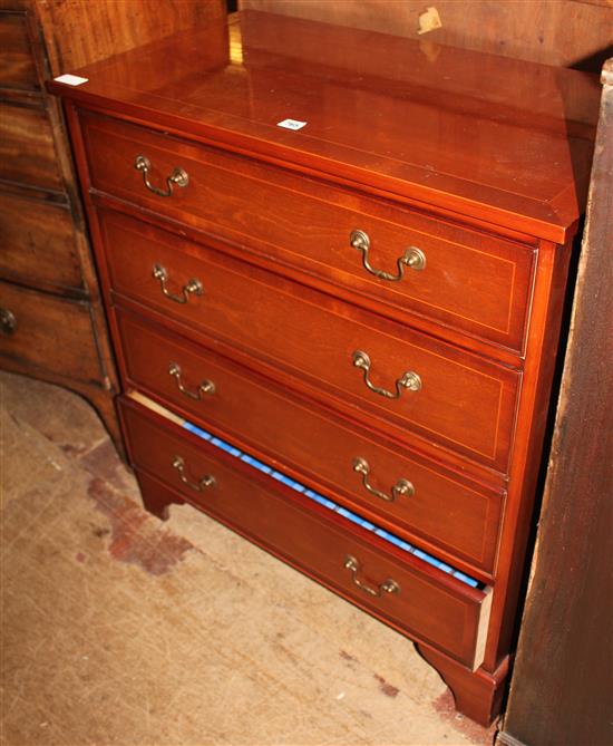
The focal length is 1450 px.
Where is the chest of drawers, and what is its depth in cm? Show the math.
Location: (340, 302)
Opposite edges: (245, 12), (485, 720)
Size in the image = √((485 − 245)² + (720 − 12)²) = 748 px
Real size ≈ 98.0 cm
Depth = focal length × real size / size in the image = 1450 × 98.0 / 748 = 190.0 cm
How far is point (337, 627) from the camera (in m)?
2.233
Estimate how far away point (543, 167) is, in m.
1.676
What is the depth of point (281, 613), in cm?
225.9
